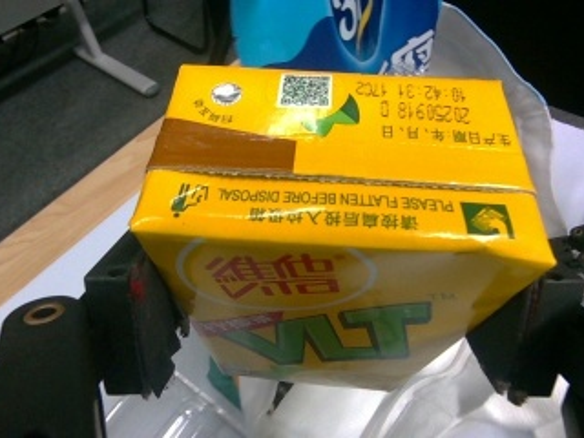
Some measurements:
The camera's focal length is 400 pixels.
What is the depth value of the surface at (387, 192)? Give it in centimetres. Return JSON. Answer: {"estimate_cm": 6.8}
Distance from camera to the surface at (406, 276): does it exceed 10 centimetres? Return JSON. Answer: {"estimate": false}
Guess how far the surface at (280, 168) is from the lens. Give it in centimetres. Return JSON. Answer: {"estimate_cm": 7.0}
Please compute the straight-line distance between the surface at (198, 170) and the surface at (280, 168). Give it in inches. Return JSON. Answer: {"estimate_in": 0.6}
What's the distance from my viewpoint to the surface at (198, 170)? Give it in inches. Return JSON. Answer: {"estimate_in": 2.7}
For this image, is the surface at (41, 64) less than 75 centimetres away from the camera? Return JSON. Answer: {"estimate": false}
